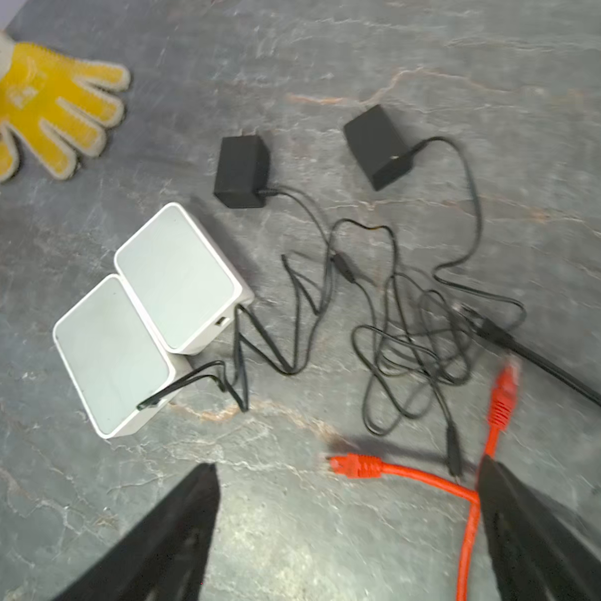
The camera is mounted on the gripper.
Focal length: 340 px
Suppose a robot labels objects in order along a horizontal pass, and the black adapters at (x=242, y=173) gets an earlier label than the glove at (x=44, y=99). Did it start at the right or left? Right.
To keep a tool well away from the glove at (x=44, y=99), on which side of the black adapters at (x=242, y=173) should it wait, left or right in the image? Right.
